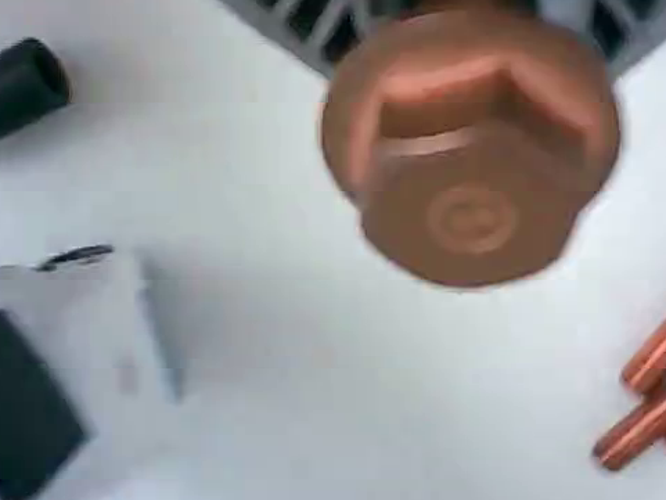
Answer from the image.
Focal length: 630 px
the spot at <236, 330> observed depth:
309 mm
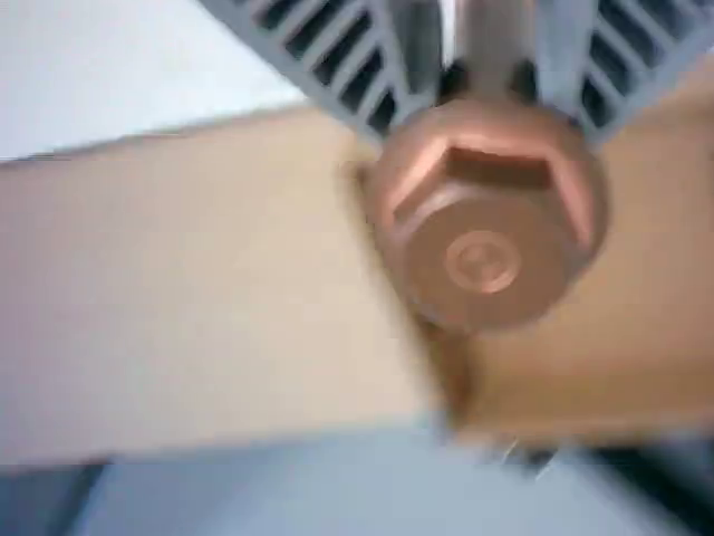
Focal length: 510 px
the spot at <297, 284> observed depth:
401 mm
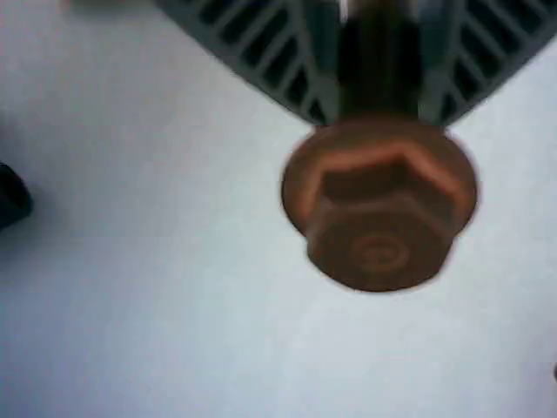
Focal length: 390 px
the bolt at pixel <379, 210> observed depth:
56 mm
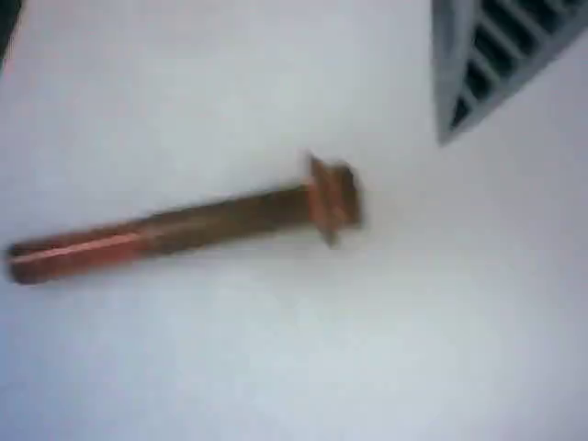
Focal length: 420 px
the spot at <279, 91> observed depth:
198 mm
